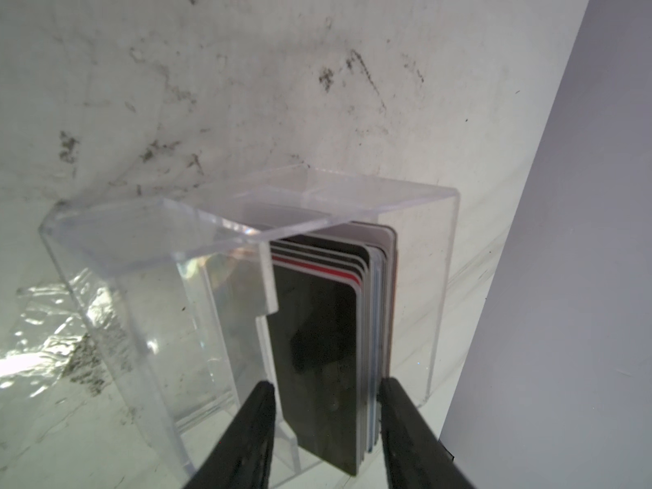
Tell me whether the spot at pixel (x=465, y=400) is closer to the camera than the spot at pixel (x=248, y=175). no
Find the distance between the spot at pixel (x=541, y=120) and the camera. about 25.3 centimetres
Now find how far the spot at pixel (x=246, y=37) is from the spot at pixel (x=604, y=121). about 36.7 centimetres
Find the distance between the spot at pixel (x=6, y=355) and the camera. about 8.8 centimetres
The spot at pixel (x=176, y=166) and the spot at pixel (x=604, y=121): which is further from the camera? the spot at pixel (x=604, y=121)
